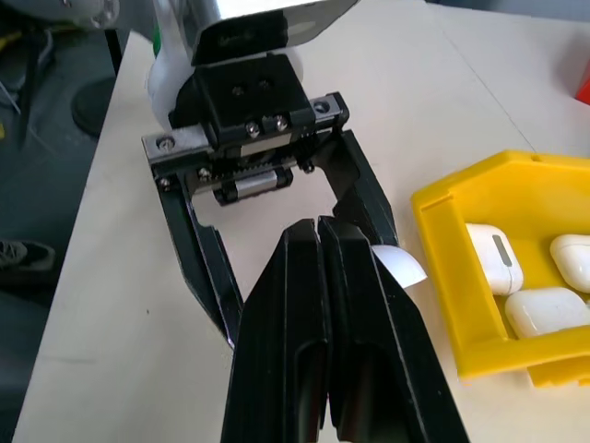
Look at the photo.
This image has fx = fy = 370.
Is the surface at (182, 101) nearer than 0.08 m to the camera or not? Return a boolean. False
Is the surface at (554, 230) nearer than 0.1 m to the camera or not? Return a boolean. False
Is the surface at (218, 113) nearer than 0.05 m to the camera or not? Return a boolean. False
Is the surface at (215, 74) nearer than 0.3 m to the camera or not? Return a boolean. True
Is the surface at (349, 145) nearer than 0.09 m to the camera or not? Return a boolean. False
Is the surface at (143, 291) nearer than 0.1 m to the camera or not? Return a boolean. False
